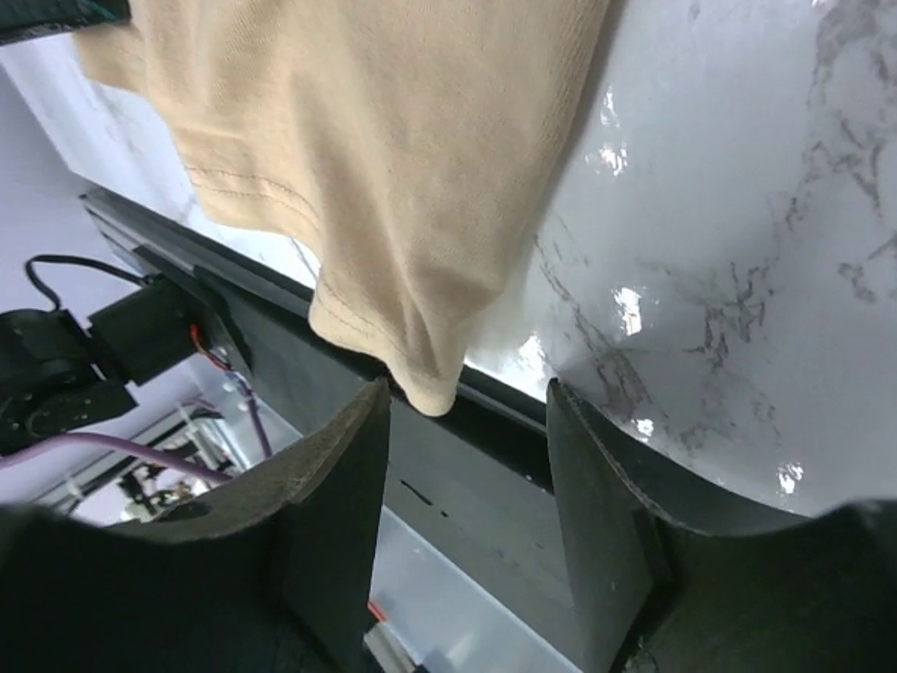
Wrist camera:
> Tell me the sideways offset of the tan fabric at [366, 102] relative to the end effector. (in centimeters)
left: 2.2 cm
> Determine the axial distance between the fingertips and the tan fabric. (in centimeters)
3.7 cm
